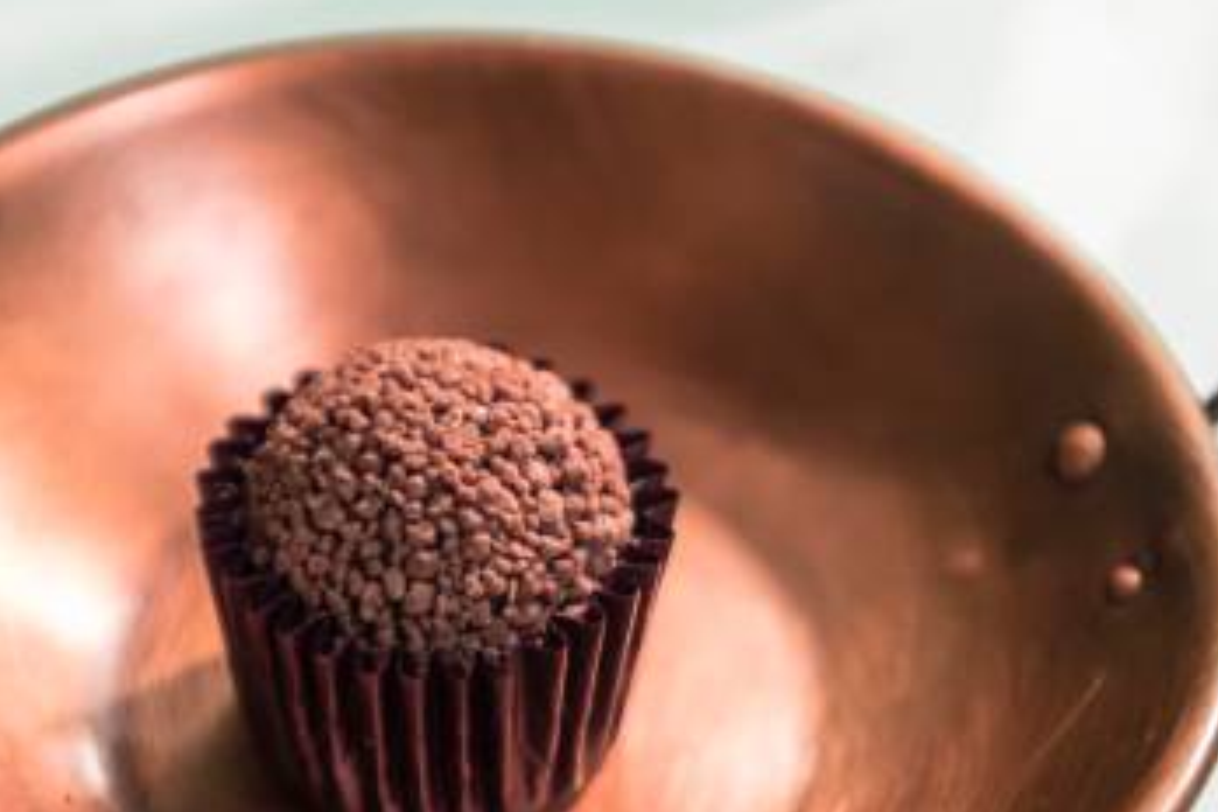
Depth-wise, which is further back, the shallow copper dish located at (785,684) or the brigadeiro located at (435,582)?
the shallow copper dish

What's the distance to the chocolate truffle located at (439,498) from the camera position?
18.7 cm

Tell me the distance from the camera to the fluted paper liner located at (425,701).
19.0 cm

